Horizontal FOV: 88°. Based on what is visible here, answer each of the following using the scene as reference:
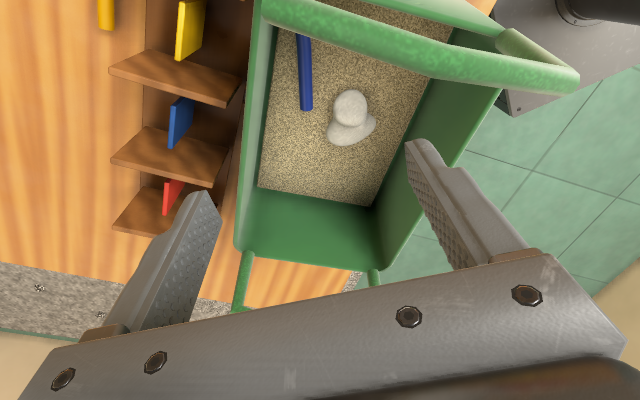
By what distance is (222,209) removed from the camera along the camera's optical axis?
524mm

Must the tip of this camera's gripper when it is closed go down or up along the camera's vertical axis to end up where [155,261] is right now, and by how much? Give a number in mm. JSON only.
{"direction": "down", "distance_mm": 29}

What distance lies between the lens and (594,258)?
5.439 feet

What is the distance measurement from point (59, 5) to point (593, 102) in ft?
5.059

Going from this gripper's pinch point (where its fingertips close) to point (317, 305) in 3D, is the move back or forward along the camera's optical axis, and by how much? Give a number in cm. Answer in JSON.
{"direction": "back", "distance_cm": 8.7}

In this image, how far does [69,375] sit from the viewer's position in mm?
68

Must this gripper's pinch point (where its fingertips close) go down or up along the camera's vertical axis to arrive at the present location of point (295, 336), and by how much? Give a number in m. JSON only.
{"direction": "down", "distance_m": 0.033}

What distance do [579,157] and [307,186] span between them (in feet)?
4.493

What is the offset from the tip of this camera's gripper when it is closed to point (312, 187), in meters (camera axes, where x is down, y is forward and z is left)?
(-0.011, 0.330, 0.005)

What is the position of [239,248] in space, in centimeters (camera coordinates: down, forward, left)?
(5.8, 39.8, 9.7)

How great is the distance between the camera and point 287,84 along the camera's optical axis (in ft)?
1.249

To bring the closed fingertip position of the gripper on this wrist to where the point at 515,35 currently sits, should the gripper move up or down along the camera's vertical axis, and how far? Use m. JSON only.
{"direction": "up", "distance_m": 0.103}

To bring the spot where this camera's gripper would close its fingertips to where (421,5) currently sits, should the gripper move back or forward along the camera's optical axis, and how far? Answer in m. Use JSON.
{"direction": "forward", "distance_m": 0.078}

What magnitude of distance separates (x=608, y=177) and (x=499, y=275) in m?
1.778

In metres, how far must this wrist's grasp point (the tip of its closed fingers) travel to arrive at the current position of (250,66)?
0.144

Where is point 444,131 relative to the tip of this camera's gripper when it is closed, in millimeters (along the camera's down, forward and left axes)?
(-62, 181, -132)

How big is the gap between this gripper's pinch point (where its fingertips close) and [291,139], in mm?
286

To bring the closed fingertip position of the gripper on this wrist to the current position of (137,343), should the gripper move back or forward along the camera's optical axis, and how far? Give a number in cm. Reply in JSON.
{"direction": "back", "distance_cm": 8.3}

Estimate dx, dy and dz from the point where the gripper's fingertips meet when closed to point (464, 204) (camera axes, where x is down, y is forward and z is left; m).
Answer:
(0.009, -0.054, -0.049)

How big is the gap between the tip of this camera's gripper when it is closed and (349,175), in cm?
31.9
